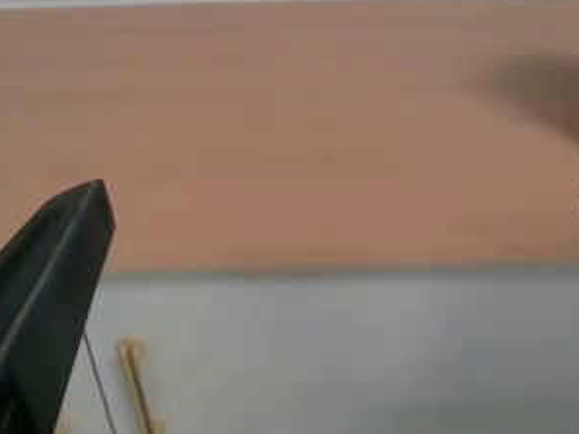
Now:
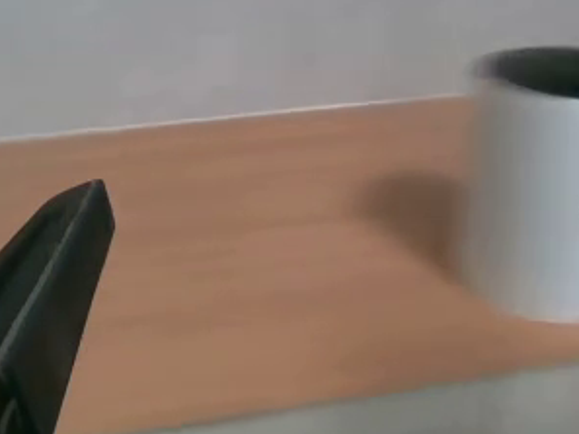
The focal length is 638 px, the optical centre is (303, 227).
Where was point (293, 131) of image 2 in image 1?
[416, 14]
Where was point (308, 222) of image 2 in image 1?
[429, 94]
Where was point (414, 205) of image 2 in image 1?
[556, 88]
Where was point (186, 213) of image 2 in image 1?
[291, 76]
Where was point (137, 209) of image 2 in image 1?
[238, 70]
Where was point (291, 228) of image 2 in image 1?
[409, 98]
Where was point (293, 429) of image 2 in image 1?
[394, 300]
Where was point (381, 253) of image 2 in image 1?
[514, 129]
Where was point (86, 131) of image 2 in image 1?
[193, 3]
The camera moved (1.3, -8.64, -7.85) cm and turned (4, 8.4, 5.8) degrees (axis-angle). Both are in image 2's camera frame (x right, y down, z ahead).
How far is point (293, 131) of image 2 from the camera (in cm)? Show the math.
Match in image 1: (416, 14)
Lens distortion: small
With the camera's turn undone = (416, 14) rotated by (-4, -8.4, -5.8) degrees = (301, 59)
Disparity in y = 59 − 131 = -72 px
Pixels from centre = 59 − 227 = -168 px
Depth = (focal length × move down − pixels from centre × move ahead) ÷ disparity = (638 × (-8.64) − (-168) × (-7.85)) ÷ (-72) = (-5512.32 − 1318.8) ÷ (-72) = -6831.12 ÷ (-72) = 94.9 cm
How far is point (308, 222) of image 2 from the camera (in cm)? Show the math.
Match in image 1: (429, 94)
Lens distortion: small
With the camera's turn undone = (429, 94) rotated by (-4, -8.4, -5.8) degrees = (322, 135)
Disparity in y = 135 − 222 = -87 px
Pixels from centre = 135 − 227 = -92 px
Depth = (focal length × move down − pixels from centre × move ahead) ÷ disparity = (638 × (-8.64) − (-92) × (-7.85)) ÷ (-87) = (-5512.32 − 722.2) ÷ (-87) = -6234.52 ÷ (-87) = 71.7 cm
